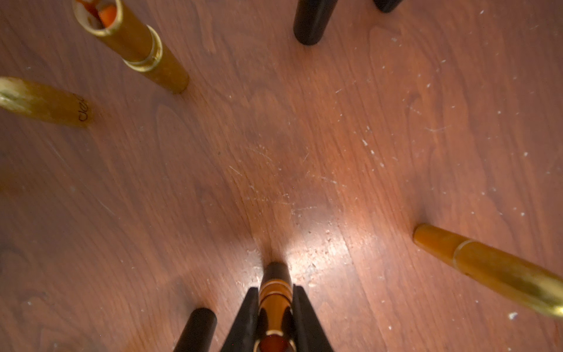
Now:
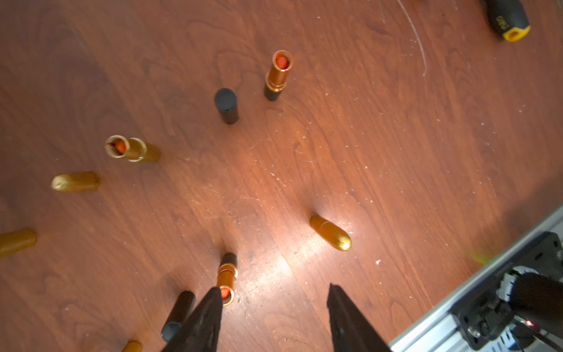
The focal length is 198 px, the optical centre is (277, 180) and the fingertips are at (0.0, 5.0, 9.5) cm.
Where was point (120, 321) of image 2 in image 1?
[103, 335]
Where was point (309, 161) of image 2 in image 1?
[430, 129]
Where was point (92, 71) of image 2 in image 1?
out of view
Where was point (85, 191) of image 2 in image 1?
[64, 124]
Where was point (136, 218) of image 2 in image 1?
[140, 181]
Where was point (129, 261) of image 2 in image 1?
[124, 248]
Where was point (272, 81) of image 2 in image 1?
out of view
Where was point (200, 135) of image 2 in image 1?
[256, 59]
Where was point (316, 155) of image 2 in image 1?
[444, 120]
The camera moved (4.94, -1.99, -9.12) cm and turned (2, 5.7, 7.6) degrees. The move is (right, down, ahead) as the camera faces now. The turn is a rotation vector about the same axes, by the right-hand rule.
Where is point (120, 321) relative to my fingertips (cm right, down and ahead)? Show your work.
In image 1: (103, 335)
Lens distortion: small
Without the rotation = (103, 335) rotated by (-2, -5.7, -7.6) degrees = (85, 389)
Parallax in y = 389 − 321 = 68 px
Pixels from centre = 389 − 180 = 209 px
Depth = (focal length × move down − pixels from centre × move ahead) ÷ parallax = (198 × (-1.99) − 209 × (-9.12)) ÷ 68 = (-394.02 − (-1906.08)) ÷ 68 = 1512.06 ÷ 68 = 22.2 cm
Right of the camera ≈ -17.6 cm
Down from the camera ≈ 14.8 cm
Offset = (right, down, depth) − fingertips = (-17.6, 14.8, 22.2) − (0.0, 5.0, 9.5) = (-17.6, 9.8, 12.7) cm
Is that point where the fingertips would close? no
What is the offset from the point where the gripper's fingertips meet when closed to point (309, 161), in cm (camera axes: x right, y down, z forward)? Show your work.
In image 1: (430, 129)
Lens distortion: small
Without the rotation = (430, 129) rotated by (-2, -5.7, -7.6) degrees = (393, 122)
Parallax in x = 393 − 309 = 84 px
Pixels from centre = 393 − 277 = 116 px
Depth = (focal length × move right − pixels from centre × move ahead) ÷ parallax = (198 × 4.94 − 116 × (-9.12)) ÷ 84 = (978.12 − (-1057.92)) ÷ 84 = 2036.04 ÷ 84 = 24.2 cm
Right of the camera = (x − centre x) × depth ÷ focal length = (309 − 277) × 24.2 ÷ 198 = 3.9 cm
Down from the camera = (y − centre y) × depth ÷ focal length = (161 − 180) × 24.2 ÷ 198 = -2.3 cm
Offset = (right, down, depth) − fingertips = (3.9, -2.3, 24.2) − (0.0, 5.0, 9.5) = (3.9, -7.3, 14.7) cm
Is that point where the fingertips would close? no
